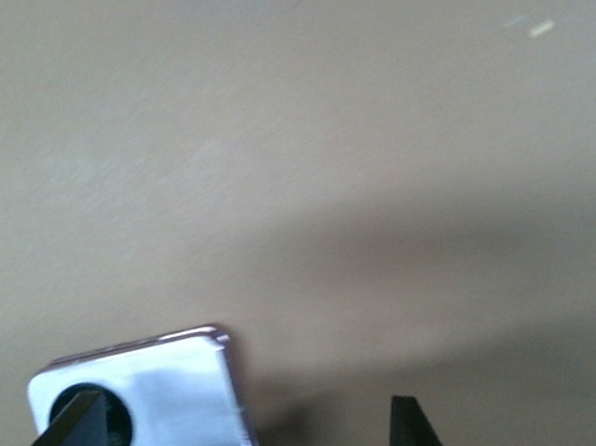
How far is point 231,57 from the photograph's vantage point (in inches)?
6.91

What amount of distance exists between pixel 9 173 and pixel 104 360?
0.080 metres

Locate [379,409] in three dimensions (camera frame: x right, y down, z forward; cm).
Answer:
(3.0, 6.9, 17.9)

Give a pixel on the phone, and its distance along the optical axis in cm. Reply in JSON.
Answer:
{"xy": [175, 399], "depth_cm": 17.4}

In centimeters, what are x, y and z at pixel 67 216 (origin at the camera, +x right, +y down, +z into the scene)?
(-8.8, -0.3, 18.1)

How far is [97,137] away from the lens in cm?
17.9

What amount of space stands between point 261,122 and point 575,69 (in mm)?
110

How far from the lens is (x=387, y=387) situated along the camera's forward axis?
0.584ft

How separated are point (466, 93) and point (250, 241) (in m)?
0.093

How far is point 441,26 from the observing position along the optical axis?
0.171 meters

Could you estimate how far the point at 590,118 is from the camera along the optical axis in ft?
0.559

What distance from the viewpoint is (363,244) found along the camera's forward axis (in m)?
0.176

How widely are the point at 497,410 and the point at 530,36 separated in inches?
5.24

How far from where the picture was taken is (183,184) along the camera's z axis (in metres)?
0.179

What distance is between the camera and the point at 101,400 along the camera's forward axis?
0.144 meters
